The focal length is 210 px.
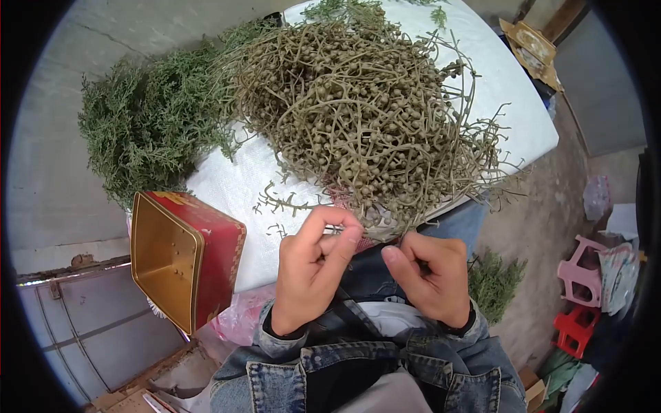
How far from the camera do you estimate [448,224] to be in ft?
1.54

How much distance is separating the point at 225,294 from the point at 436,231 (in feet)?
1.57

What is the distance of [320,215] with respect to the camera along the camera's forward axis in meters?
0.19

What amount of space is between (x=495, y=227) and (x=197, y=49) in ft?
4.55

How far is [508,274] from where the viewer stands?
2.753ft

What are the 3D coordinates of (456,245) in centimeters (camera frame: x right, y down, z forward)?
(12.8, 4.3, 18.3)

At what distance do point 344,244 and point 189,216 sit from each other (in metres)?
0.23

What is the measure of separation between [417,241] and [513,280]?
122.2 centimetres

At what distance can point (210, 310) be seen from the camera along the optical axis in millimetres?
278

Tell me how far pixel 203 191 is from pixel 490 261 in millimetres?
1277

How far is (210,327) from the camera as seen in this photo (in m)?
0.86

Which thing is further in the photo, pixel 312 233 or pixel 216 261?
pixel 216 261

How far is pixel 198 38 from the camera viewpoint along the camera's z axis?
281 millimetres

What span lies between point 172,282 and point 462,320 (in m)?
0.55

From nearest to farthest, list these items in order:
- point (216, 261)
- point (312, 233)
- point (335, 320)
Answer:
point (312, 233), point (216, 261), point (335, 320)

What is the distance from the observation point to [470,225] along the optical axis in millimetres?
469

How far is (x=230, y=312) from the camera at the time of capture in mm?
763

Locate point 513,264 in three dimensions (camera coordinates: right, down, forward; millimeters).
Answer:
(1069, 363, 842)

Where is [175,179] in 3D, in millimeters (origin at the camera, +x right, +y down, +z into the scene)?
(-310, -45, 341)

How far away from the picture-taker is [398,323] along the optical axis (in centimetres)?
35.6

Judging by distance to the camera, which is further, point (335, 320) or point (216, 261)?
point (335, 320)

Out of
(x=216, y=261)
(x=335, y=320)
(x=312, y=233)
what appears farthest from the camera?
(x=335, y=320)

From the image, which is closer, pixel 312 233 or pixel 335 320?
pixel 312 233
